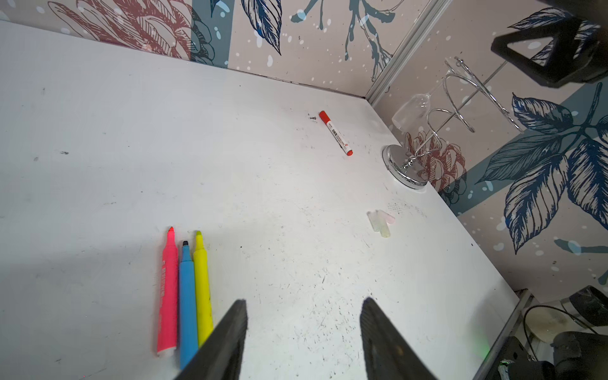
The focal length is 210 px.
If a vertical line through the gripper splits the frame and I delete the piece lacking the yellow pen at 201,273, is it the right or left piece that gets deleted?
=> right
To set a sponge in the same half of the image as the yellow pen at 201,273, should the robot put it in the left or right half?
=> left
